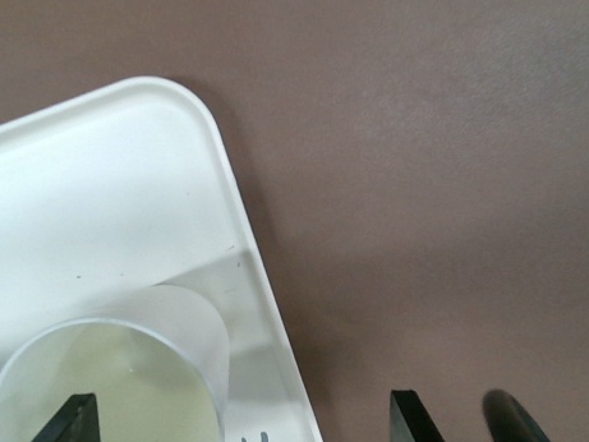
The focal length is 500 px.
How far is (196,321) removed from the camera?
0.200m

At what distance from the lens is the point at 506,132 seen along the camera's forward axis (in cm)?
22.5

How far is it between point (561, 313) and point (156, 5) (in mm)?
235

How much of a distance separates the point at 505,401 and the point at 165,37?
0.643ft

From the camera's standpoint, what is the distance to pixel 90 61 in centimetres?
22.4

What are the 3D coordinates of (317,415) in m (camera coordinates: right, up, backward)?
(0.011, -0.095, -0.243)

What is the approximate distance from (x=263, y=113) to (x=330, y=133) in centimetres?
3.2

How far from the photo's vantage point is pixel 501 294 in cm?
23.4

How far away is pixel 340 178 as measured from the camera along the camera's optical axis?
229 millimetres

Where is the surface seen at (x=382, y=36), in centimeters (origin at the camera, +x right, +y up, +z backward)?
(3.9, 8.2, -22.1)

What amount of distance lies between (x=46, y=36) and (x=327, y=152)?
14.1 centimetres

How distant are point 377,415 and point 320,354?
0.042 meters

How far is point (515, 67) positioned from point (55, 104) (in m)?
0.210

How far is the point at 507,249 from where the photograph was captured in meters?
0.231

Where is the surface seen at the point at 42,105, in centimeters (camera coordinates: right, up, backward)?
(-11.8, 5.4, -22.7)

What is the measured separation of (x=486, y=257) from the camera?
232 mm

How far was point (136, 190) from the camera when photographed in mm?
226

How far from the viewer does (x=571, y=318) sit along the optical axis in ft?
0.769
